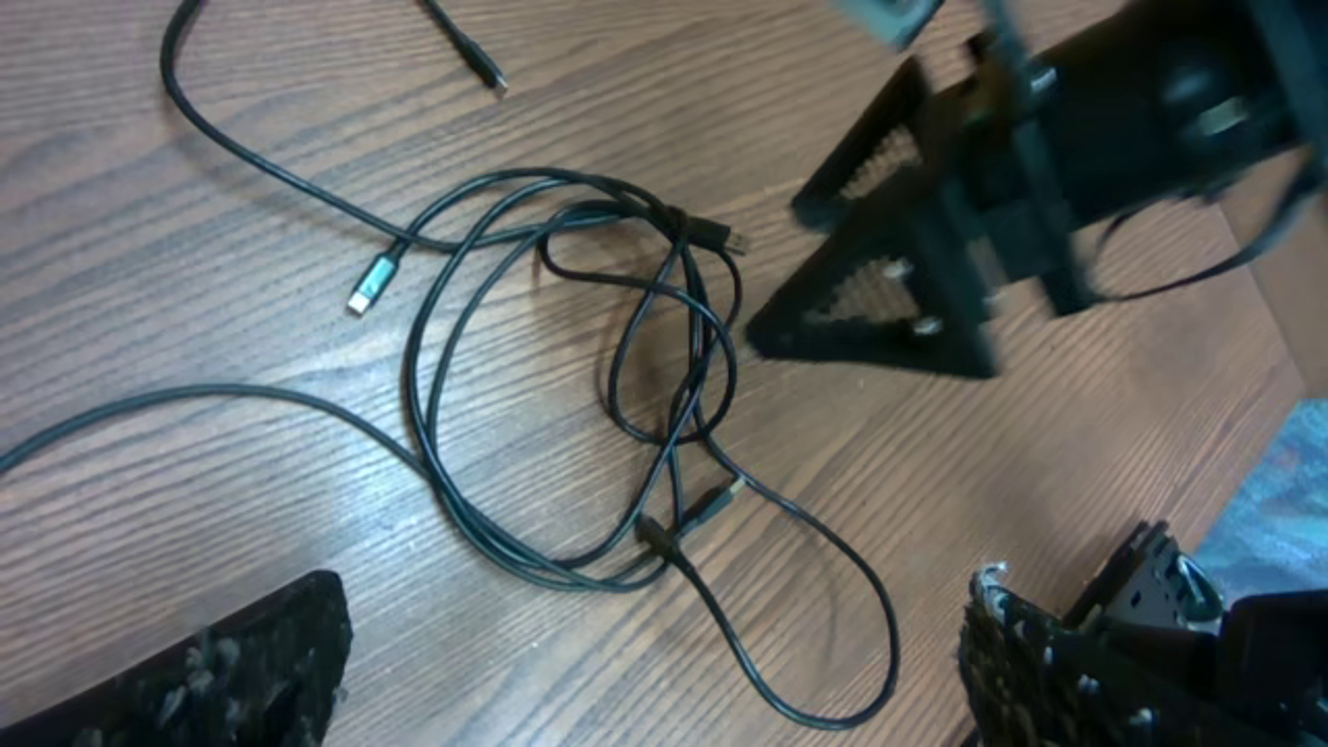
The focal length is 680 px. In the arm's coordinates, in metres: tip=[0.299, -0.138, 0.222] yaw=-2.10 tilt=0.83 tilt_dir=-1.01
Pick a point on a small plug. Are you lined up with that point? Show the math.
Small plug: pixel (380, 272)
Spot straight below the gripper: (420, 569)
Gap right in the image ≈ -0.031 m
Gap up in the image ≈ 0.132 m
Image right, in the arm's axes = (cos(yaw), sin(yaw)) = (cos(-2.10), sin(-2.10)) = (-0.505, -0.863)
Image up, in the arm's axes = (-sin(yaw), cos(yaw)) = (0.863, -0.505)
Move = gap right * image right + gap up * image up = -0.031 * (-0.505, -0.863) + 0.132 * (0.863, -0.505) = (0.130, -0.040) m
Goal = tip + move = (0.299, -0.138) + (0.130, -0.040) = (0.429, -0.178) m
Length of the move = sqrt(0.130^2 + (-0.040)^2) = 0.136 m
Lined up (within 0.02 m)? 0.136 >= 0.02, so no
